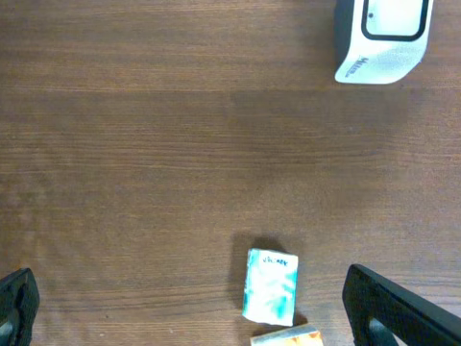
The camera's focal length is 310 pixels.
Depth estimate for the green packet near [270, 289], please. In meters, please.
Roughly 0.340 m
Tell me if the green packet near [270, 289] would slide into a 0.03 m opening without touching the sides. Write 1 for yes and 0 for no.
0
